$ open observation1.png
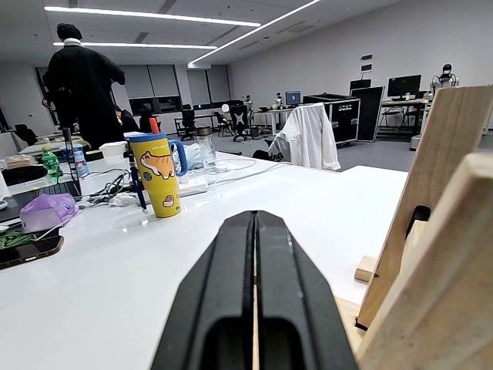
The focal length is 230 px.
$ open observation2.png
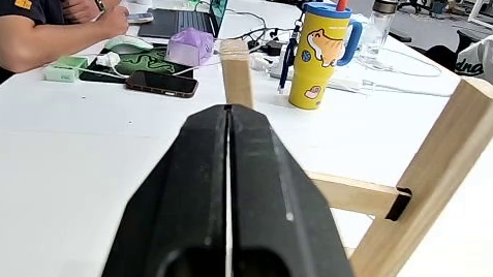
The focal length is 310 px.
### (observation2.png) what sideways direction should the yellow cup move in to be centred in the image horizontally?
left

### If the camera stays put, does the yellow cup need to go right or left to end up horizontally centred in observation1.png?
right

